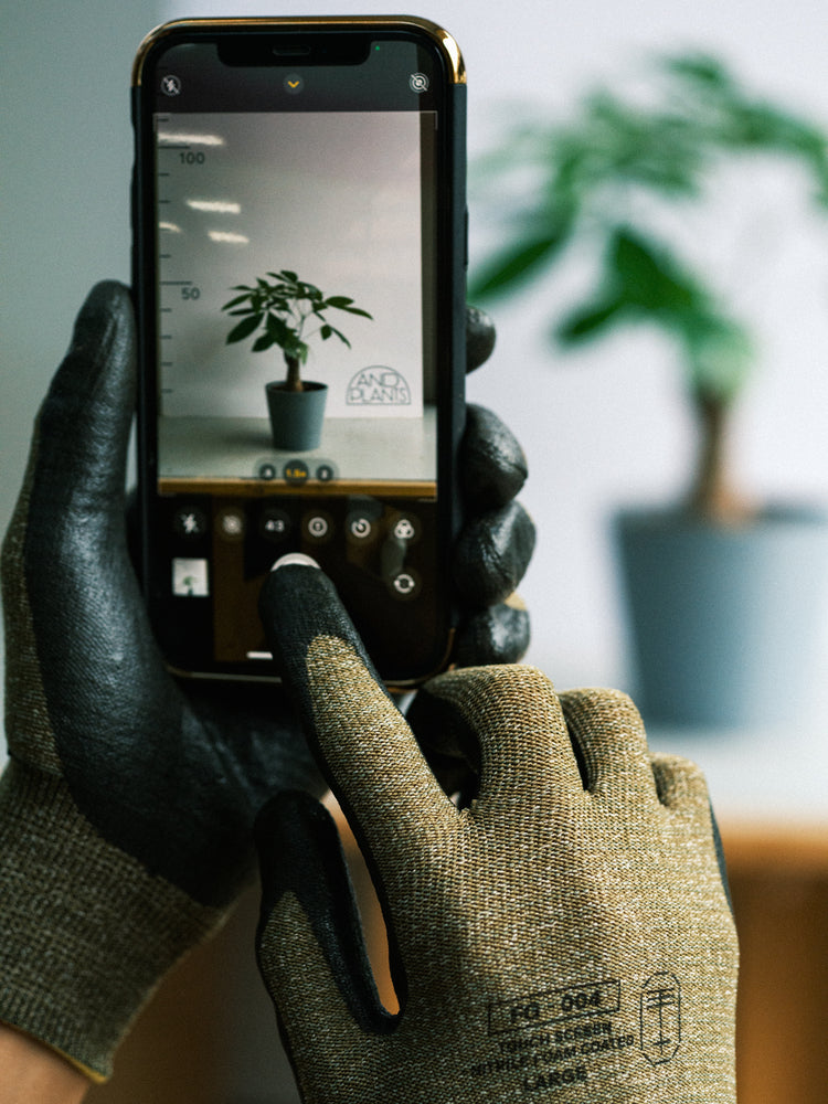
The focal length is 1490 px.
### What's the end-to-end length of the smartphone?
About 5.9 inches, I think.

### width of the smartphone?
The smartphone: about 3.0 inches.

